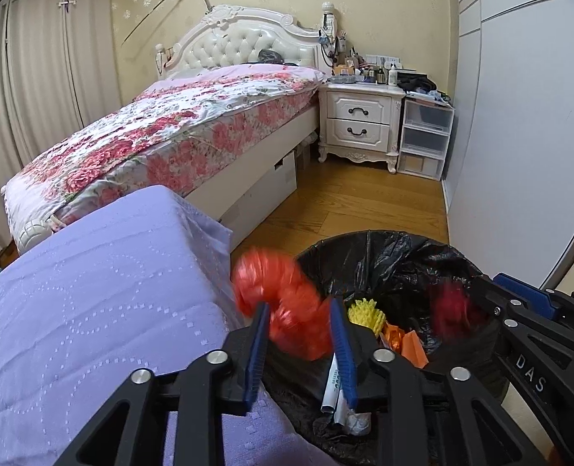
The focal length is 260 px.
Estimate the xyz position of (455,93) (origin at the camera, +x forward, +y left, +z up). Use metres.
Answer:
(1.242, -1.088, 0.942)

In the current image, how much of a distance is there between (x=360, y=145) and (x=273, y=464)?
1.671 metres

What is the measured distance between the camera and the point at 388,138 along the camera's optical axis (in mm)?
1439

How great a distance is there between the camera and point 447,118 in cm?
122.9

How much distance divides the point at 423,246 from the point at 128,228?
346 millimetres

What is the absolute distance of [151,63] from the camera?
2149 mm

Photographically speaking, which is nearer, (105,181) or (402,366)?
(402,366)

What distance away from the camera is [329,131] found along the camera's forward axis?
1570mm

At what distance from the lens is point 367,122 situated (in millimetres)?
1429

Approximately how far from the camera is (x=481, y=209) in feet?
2.224

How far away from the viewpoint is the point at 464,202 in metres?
0.884

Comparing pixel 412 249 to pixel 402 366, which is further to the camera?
pixel 412 249

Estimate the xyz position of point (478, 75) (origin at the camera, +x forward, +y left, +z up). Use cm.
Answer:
(70.0, -79.2, 68.4)

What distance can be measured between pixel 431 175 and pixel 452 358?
157.3 cm

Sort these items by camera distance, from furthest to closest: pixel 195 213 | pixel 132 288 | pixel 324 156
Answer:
1. pixel 324 156
2. pixel 195 213
3. pixel 132 288

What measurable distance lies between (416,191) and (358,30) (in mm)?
1262

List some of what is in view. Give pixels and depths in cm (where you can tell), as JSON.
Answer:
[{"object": "purple-clothed table", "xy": [86, 298], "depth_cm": 17.2}, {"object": "black-lined trash bin", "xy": [379, 241], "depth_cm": 31.1}, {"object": "crumpled orange-red plastic bag", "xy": [283, 302]}, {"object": "floral bed", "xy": [179, 130], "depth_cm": 65.4}, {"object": "yellow foam net", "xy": [365, 315]}, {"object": "grey wardrobe door", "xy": [526, 151]}]

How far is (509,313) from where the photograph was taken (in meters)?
0.085
